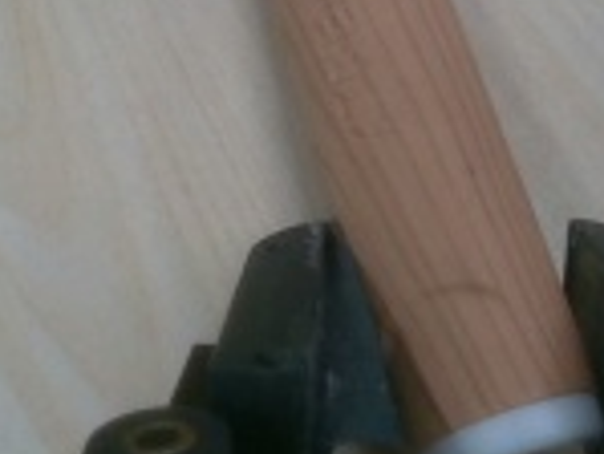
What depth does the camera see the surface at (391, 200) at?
Somewhere near 8.8cm.
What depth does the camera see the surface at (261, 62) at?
Somewhere near 12.5cm.
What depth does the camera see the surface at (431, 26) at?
Somewhere near 9.5cm.
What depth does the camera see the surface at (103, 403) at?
Somewhere near 11.1cm.
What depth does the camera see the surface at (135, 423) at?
Somewhere near 6.7cm.
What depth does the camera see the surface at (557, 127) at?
Somewhere near 11.8cm.
